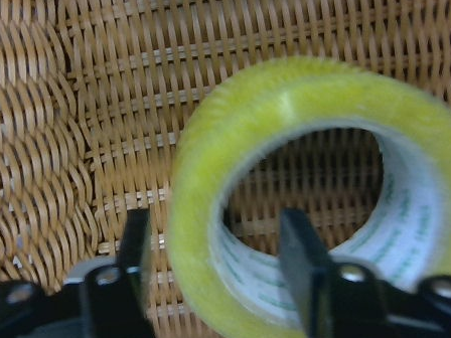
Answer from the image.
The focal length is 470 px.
fingertip centering move for the tape located at [337, 115] - Right by 3.6 cm, up by 4.3 cm
fingertip centering move for the wicker basket located at [4, 136] - Left by 7.8 cm, up by 3.0 cm
tool tip to the wicker basket located at [4, 136] along axis - 2.0 cm
